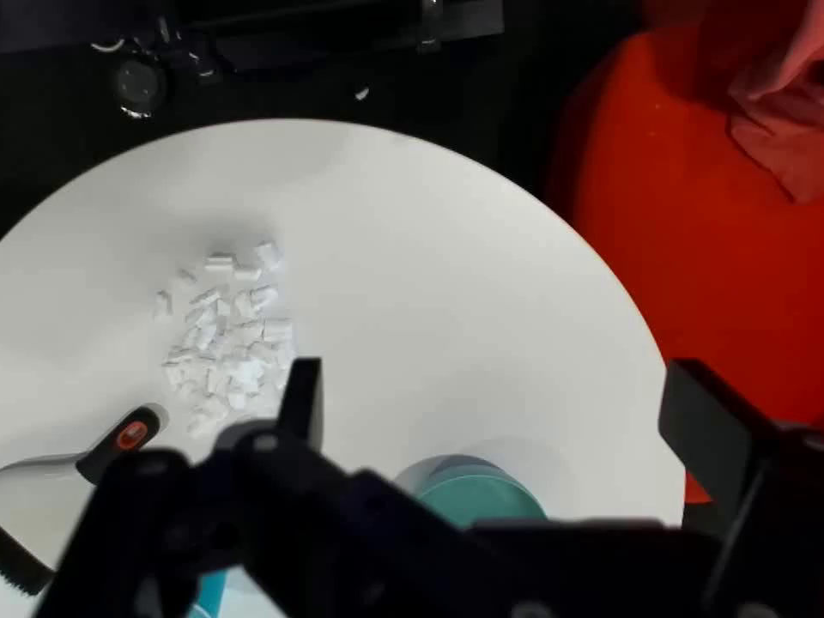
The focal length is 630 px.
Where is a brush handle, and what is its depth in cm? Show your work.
Position in the image: (140, 426)
Edges: (84, 477), (154, 413)
Size in the image = √((154 − 84)² + (477 − 413)²) = 95 px
Real size ≈ 10.7 cm
Depth = focal length × real size ÷ size in the image = 630 × 10.7 ÷ 95 = 71.0 cm
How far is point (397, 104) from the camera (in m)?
1.36
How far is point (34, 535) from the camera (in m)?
0.73
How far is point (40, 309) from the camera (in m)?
0.69
